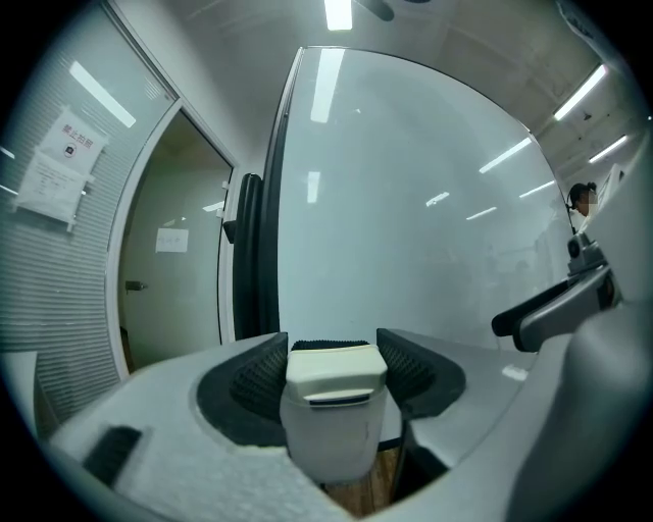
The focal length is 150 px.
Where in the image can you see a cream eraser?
[335, 369]

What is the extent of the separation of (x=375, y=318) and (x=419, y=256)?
77 millimetres

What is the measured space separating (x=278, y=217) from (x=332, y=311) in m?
0.101

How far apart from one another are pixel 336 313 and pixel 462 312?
147 mm

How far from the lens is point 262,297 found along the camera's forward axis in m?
0.126

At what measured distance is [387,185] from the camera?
0.153 metres

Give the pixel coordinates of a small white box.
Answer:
[327,441]

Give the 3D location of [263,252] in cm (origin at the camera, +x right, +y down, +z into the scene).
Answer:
(-5.8, -0.7, 13.3)

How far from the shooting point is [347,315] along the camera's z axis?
0.433 feet

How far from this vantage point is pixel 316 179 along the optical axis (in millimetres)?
150

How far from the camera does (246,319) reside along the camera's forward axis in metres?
0.117

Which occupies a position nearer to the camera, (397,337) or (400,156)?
(397,337)

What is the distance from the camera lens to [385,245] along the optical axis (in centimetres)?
14.3

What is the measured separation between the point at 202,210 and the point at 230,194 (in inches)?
14.89

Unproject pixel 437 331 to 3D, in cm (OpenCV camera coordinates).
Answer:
(11.5, 7.7, 13.4)

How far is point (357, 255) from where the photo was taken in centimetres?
14.0

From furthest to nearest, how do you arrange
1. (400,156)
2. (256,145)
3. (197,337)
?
(256,145)
(197,337)
(400,156)

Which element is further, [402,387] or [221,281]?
[221,281]

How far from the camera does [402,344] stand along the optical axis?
0.066 meters
